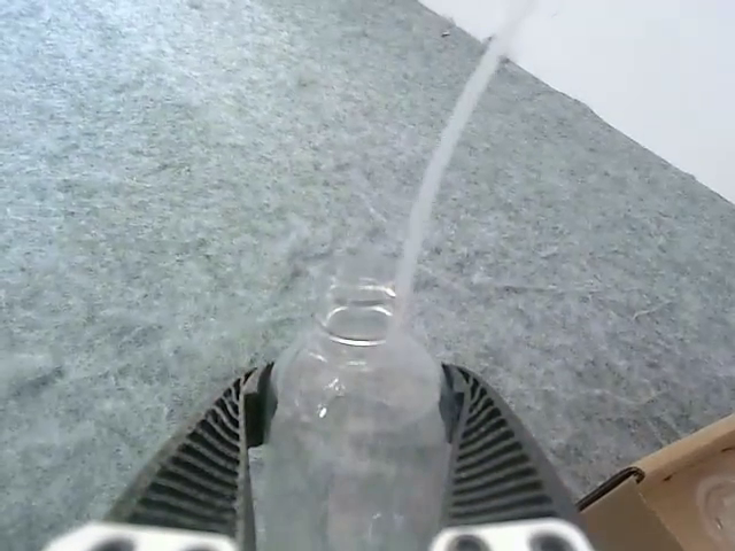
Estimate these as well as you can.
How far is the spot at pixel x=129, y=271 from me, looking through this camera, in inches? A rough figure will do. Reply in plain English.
Along the camera's viewing axis, the spot at pixel x=129, y=271 is 10 in out.
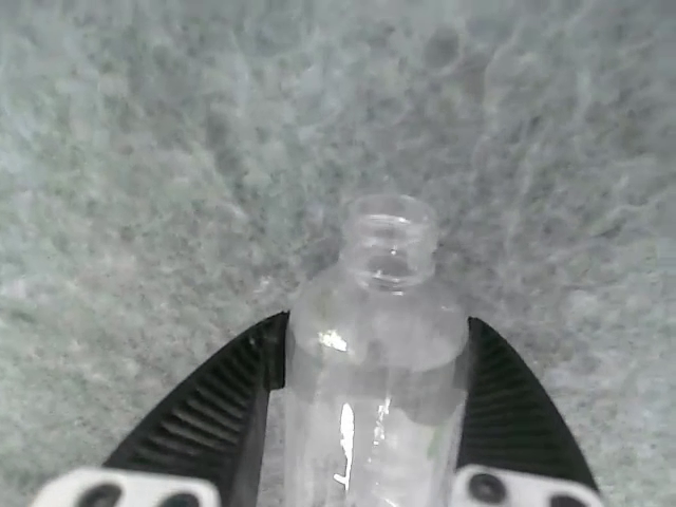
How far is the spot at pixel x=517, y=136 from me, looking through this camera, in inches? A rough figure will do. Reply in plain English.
Along the camera's viewing axis, the spot at pixel x=517, y=136 is 4 in out.
